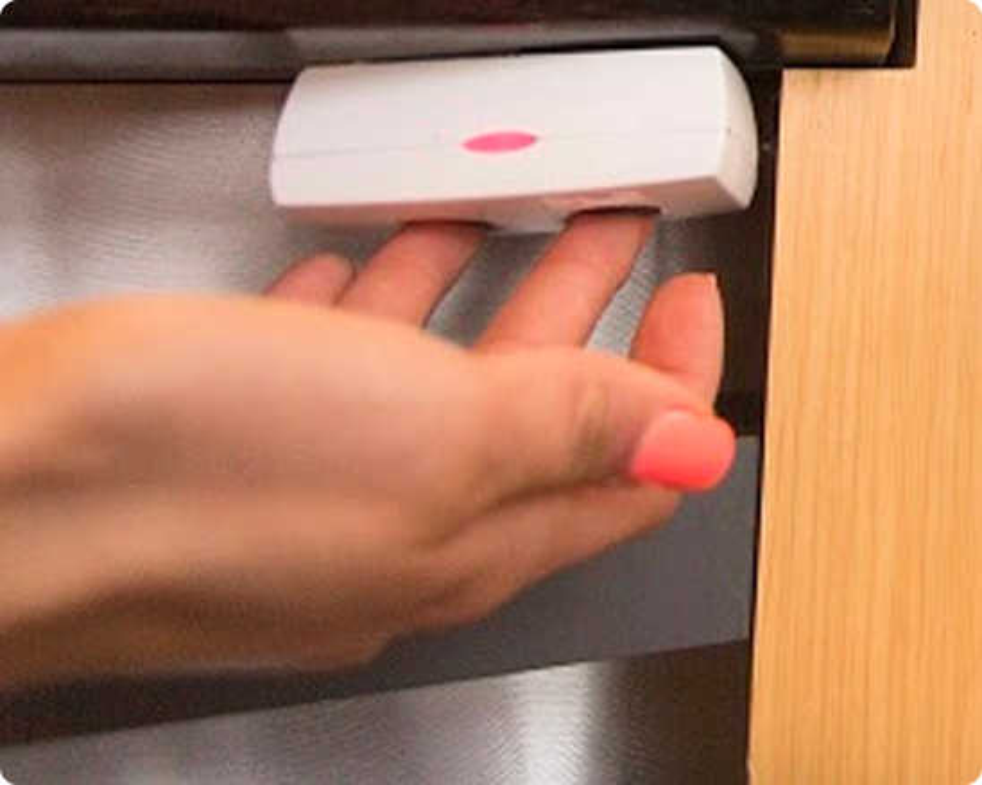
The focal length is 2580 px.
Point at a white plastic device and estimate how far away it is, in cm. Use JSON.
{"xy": [518, 140], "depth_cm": 48.5}
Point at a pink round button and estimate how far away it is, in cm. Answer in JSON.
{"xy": [500, 142], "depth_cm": 48.6}
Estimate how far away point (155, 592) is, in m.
0.373
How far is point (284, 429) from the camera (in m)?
0.364
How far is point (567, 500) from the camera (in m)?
0.416
